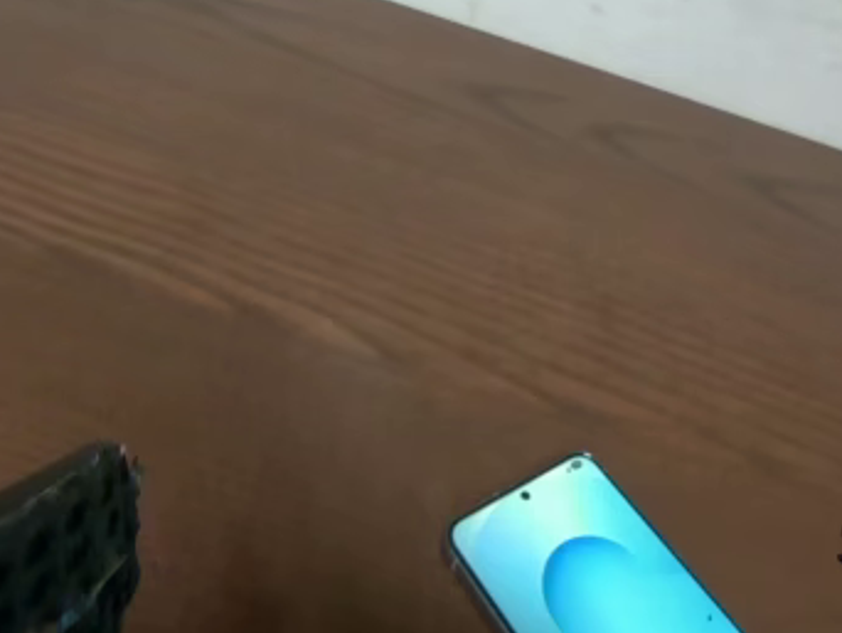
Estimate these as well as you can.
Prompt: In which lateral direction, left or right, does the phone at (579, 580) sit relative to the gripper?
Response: right

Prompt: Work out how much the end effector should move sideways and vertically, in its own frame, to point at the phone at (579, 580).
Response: right by 2.7 cm, down by 14.8 cm

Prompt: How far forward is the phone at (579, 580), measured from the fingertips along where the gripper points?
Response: 10.8 cm

